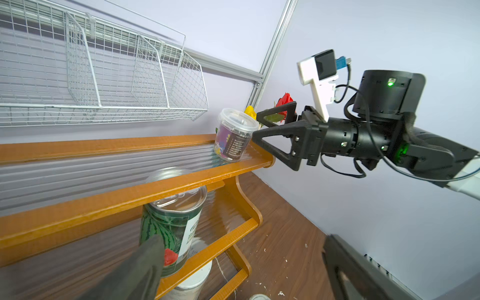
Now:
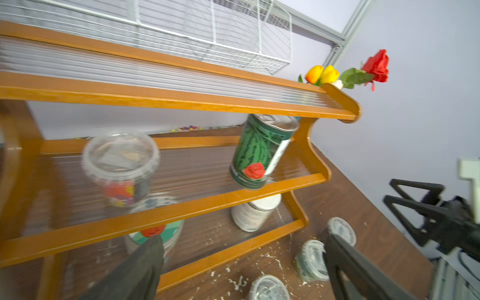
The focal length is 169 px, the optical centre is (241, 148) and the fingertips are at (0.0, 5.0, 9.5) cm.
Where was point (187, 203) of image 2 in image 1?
out of view
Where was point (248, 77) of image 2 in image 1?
[145, 146]
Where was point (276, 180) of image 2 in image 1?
[209, 240]
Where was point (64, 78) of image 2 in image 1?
out of view
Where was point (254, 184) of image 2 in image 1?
[169, 270]
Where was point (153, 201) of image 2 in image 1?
out of view
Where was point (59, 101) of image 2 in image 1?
out of view
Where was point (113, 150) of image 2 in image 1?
out of view
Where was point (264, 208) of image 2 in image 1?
[192, 286]
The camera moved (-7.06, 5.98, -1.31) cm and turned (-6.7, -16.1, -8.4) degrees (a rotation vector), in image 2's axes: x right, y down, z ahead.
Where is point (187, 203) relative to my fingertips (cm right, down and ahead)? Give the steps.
Match in image 1: out of view, so can't triangulate
Depth by eye ≈ 23.4 cm
Right of the camera ≈ -7.5 cm
Down from the camera ≈ 7.2 cm
Offset = (right, down, depth) - fingertips = (-7.5, 7.2, 23.4) - (0.0, 5.0, 9.5) = (-7.5, 2.2, 13.9) cm
Between the fingers? no
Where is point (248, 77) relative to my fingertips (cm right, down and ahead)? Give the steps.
Match in image 1: (145, 146)
Lens distortion: small
Corrected for the turn = (145, 146) rotated by (6.7, 16.1, 8.4) degrees = (202, 118)
Shift in x = 202 - 248 = -46 px
Pixels from centre = 202 - 241 = -39 px
Depth = (focal length × move right - pixels from centre × move ahead) / shift = (169 × (-7.06) - (-39) × (-1.31)) / (-46) = (-1193.14 - 51.09) / (-46) = -1244.23 / (-46) = 27.0 cm
Right of the camera ≈ 1.1 cm
Down from the camera ≈ -10.6 cm
Offset = (right, down, depth) - fingertips = (1.1, -10.6, 27.0) - (0.0, 5.0, 9.5) = (1.1, -15.6, 17.5) cm
Between the fingers? no
